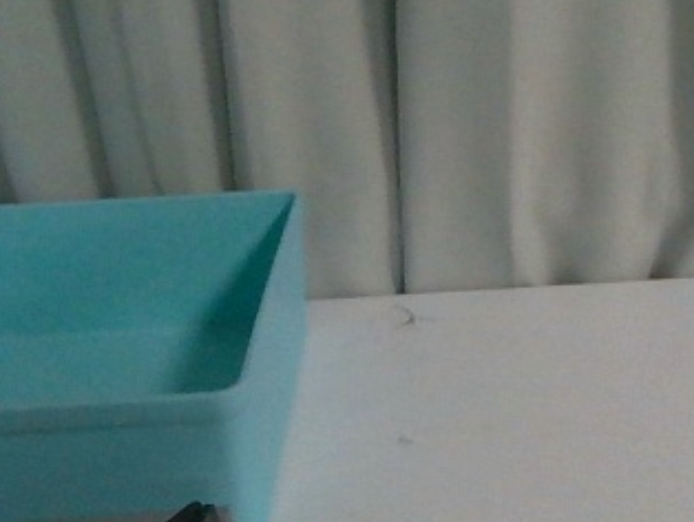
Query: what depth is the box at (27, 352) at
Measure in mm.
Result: 655 mm.
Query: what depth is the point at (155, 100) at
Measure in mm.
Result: 605 mm.
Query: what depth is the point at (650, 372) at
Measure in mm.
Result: 553 mm.
